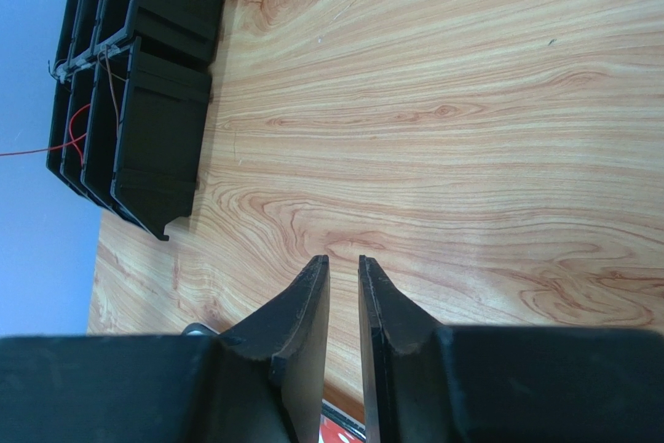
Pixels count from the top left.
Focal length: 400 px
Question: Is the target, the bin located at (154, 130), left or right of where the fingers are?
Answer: Left for the bin located at (154, 130).

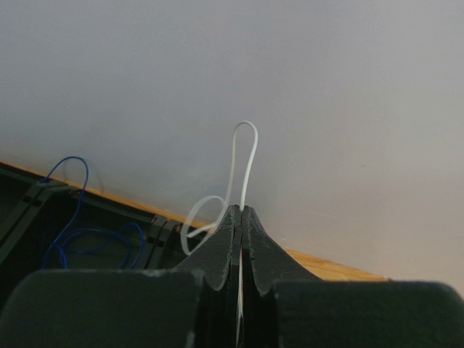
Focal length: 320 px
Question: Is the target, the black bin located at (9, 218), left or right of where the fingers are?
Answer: Left for the black bin located at (9, 218).

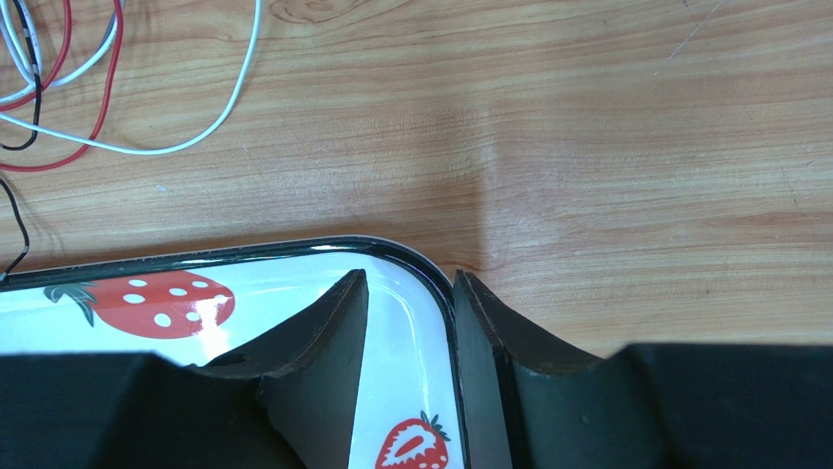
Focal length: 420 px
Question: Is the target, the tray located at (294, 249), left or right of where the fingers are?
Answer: Left for the tray located at (294, 249).

